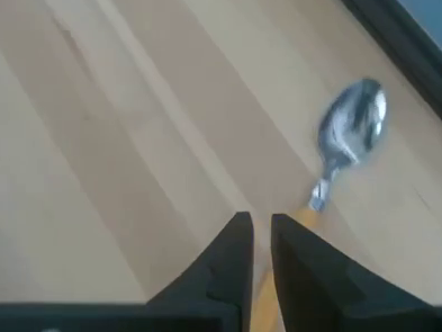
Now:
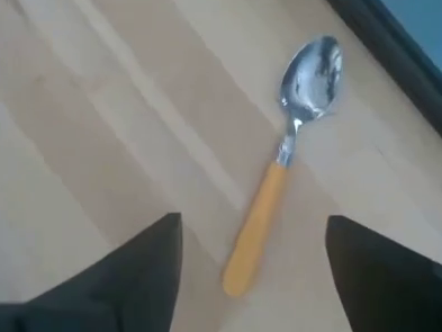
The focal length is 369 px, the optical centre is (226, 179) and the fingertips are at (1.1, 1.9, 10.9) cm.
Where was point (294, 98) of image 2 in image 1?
[331, 143]
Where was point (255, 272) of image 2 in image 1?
[274, 329]
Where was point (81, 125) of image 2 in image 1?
[119, 160]
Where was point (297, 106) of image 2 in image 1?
[334, 151]
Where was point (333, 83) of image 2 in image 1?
[372, 134]
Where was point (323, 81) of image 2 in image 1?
[362, 130]
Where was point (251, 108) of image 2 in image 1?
[286, 149]
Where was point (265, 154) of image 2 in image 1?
[297, 197]
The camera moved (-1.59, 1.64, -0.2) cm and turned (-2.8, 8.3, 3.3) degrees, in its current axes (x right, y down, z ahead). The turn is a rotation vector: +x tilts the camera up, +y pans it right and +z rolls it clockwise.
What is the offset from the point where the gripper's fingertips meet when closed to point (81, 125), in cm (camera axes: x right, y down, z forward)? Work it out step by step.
In image 1: (119, 160)
Lens distortion: small
With the camera's turn undone = (119, 160) rotated by (2.8, -8.3, -3.3) degrees = (56, 148)
Shift in x = 56 - 81 = -25 px
Pixels from centre = 56 - 226 = -170 px
Depth = (focal length * move right - pixels from centre * move ahead) / shift = (369 * (-1.59) - (-170) * (-0.2)) / (-25) = (-586.71 - 34) / (-25) = -620.71 / (-25) = 24.8 cm
Right of the camera = (x - centre x) * depth / focal length = (81 - 226) * 24.8 / 369 = -9.7 cm
Down from the camera = (y - centre y) * depth / focal length = (125 - 179) * 24.8 / 369 = -3.6 cm
From the fingertips = (right, down, depth) - fingertips = (-9.7, -3.6, 24.8) - (1.1, 1.9, 10.9) = (-10.8, -5.5, 13.9) cm
Between the fingers? no
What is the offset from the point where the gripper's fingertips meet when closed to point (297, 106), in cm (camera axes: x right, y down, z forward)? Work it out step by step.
In image 1: (334, 151)
Lens distortion: small
With the camera's turn undone = (334, 151) rotated by (2.8, -8.3, -3.3) degrees = (276, 129)
Shift in y = 129 - 106 = 23 px
Pixels from centre = 129 - 179 = -50 px
Depth = (focal length * move down - pixels from centre * move ahead) / shift = (369 * 1.64 - (-50) * (-0.2)) / 23 = (605.16 - 10) / 23 = 595.16 / 23 = 25.9 cm
Right of the camera = (x - centre x) * depth / focal length = (297 - 226) * 25.9 / 369 = 5.0 cm
Down from the camera = (y - centre y) * depth / focal length = (106 - 179) * 25.9 / 369 = -5.1 cm
From the fingertips = (right, down, depth) - fingertips = (5.0, -5.1, 25.9) - (1.1, 1.9, 10.9) = (3.9, -7.0, 15.0) cm
Between the fingers? no
